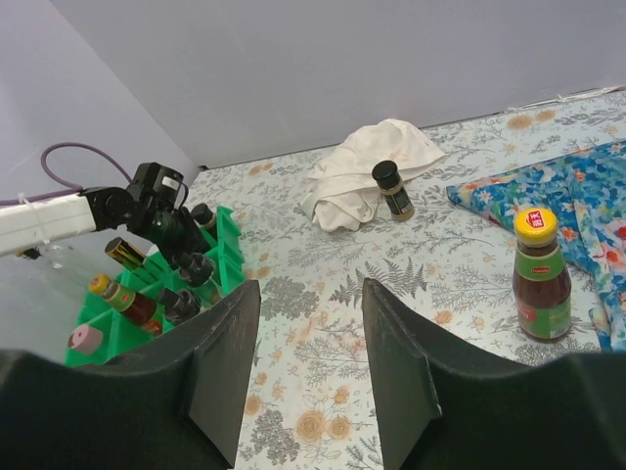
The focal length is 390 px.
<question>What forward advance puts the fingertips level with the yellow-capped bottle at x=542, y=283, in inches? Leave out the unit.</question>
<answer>5</answer>
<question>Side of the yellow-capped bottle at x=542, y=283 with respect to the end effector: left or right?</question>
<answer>right</answer>
